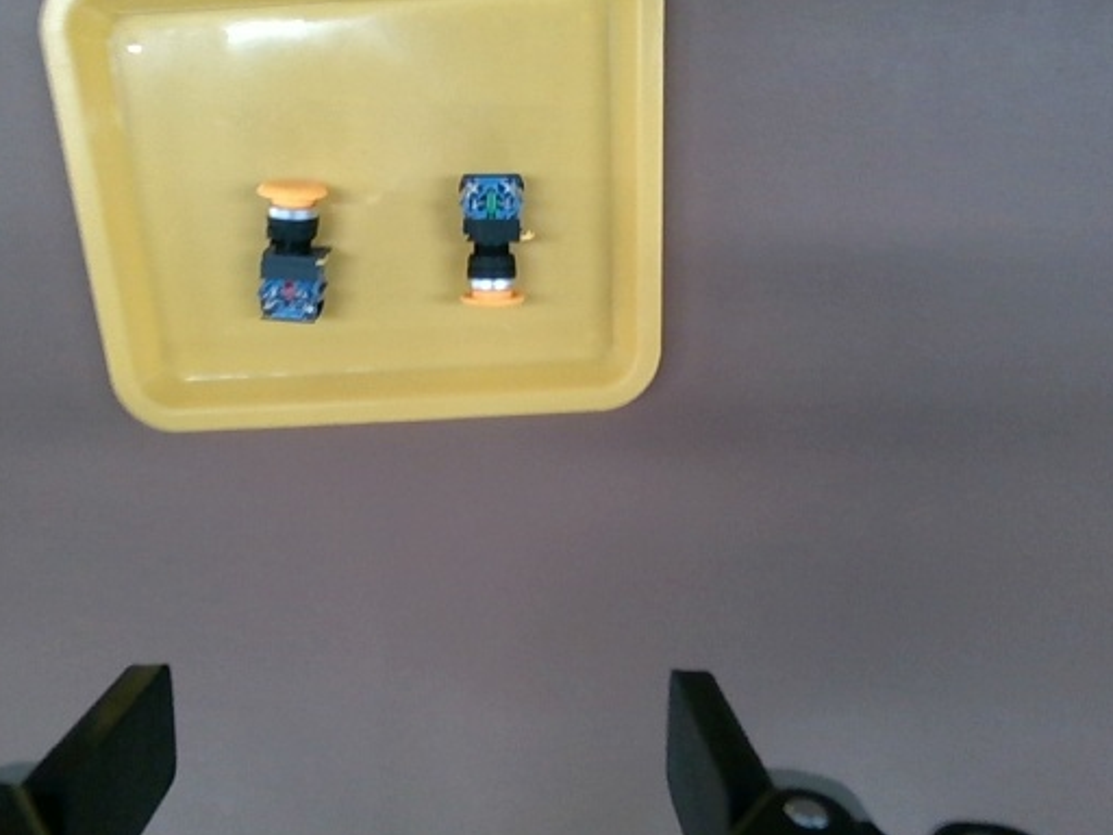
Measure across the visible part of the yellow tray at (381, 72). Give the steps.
Physical span ≈ 33.4 cm
Edge pixels: (75, 199), (658, 167)
Apparent span = sqrt((658 - 75)^2 + (199 - 167)^2) = 584 px
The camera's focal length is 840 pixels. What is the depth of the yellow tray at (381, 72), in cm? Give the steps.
Distance = focal length * physical span / apparent span = 840 * 33.4 / 584 = 48.0 cm
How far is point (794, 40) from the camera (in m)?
0.473
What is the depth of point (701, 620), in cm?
59.5
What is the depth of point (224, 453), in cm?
55.8
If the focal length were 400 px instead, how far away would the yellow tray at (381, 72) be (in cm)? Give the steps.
Distance = focal length * physical span / apparent span = 400 * 33.4 / 584 = 22.9 cm
